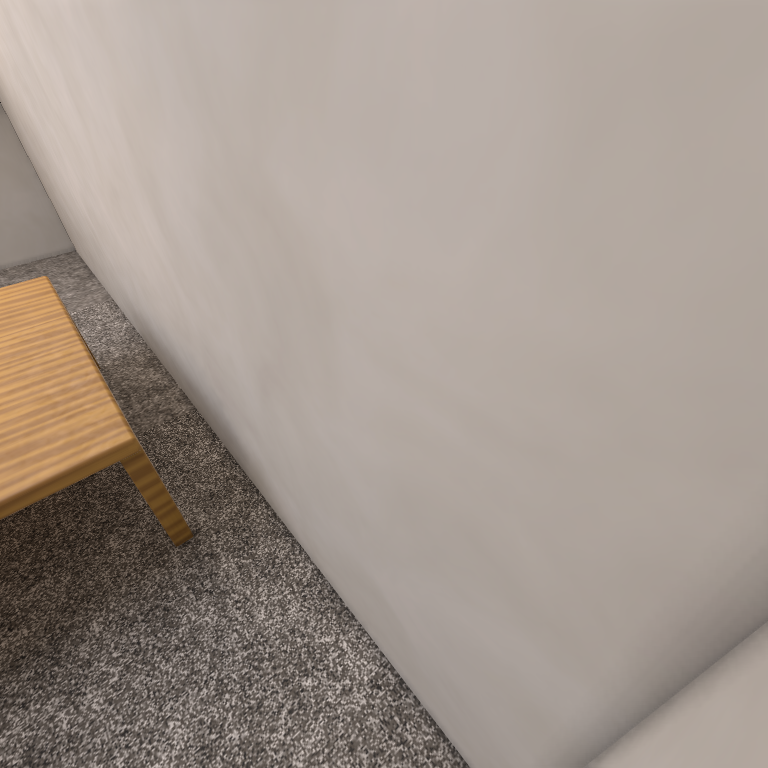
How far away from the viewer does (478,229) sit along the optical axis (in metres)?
0.290

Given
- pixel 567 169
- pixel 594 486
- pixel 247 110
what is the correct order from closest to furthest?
pixel 567 169 < pixel 594 486 < pixel 247 110

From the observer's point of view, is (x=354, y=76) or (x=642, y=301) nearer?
(x=642, y=301)

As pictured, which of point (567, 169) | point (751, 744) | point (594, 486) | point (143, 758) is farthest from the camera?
point (143, 758)

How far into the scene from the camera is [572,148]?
0.222 m

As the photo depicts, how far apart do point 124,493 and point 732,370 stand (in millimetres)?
1812

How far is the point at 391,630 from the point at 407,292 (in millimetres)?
857

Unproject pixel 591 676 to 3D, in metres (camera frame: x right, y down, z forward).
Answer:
(0.204, 0.288, 0.423)

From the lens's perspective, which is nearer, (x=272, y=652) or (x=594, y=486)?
(x=594, y=486)

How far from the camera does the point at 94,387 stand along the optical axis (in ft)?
4.169

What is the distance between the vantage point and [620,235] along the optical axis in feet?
0.729

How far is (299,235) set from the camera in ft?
1.596

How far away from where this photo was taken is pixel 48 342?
147.5 centimetres

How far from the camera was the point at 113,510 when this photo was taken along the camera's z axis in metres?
1.518

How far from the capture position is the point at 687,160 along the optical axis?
0.187 m

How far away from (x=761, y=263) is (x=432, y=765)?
3.914ft

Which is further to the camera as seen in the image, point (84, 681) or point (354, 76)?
point (84, 681)

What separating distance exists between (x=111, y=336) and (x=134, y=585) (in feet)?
5.318

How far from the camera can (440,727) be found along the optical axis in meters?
1.005

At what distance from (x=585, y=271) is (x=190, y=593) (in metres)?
1.422

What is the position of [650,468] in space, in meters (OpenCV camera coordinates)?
(0.167, 0.053, 0.269)

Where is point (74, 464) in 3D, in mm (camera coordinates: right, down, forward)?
(-750, 195, 1040)

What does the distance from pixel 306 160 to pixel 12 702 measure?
149.5cm
